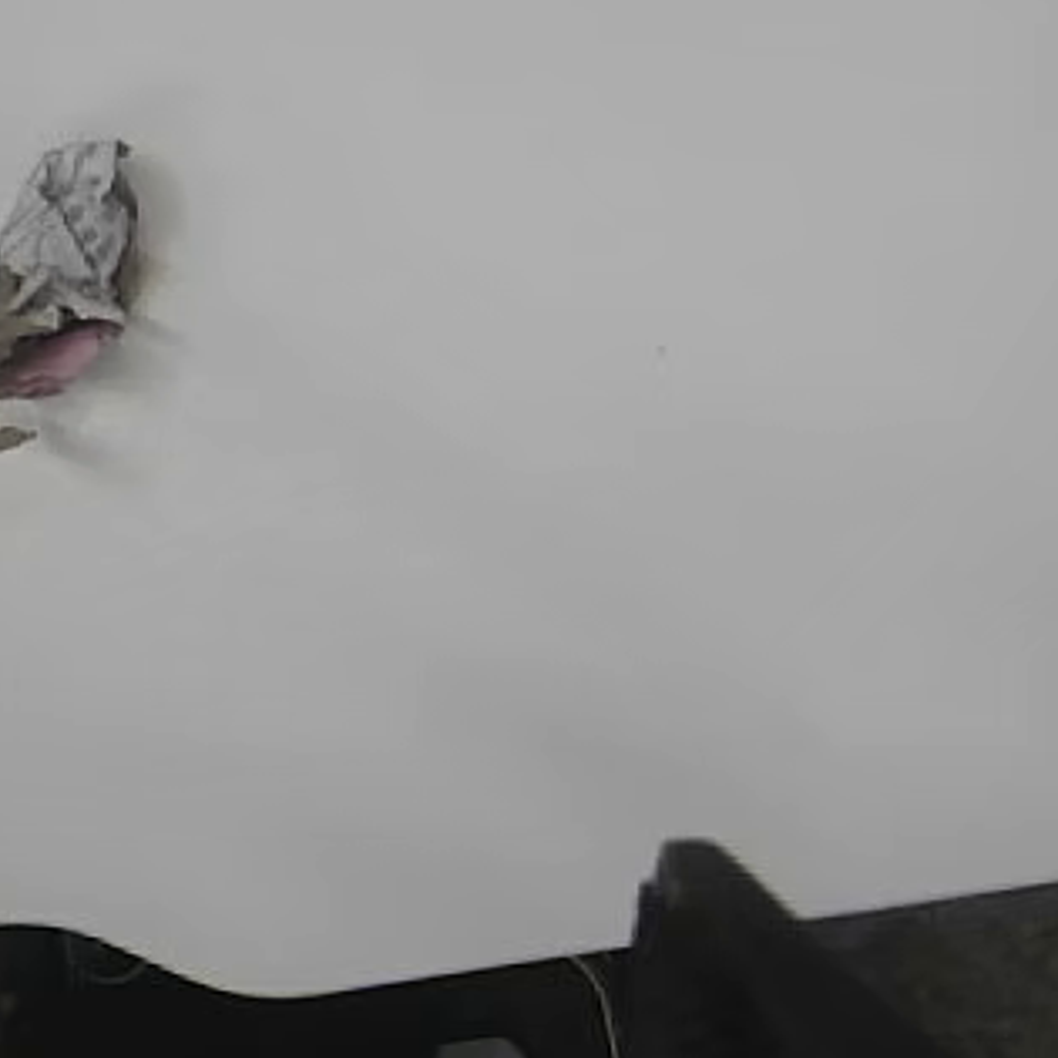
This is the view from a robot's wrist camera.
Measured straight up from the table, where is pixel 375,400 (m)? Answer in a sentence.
Relative to the table, the height of pixel 375,400 is 0.000 m.
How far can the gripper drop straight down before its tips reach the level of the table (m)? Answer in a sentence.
The tool tip's height over the table is 0.211 m.
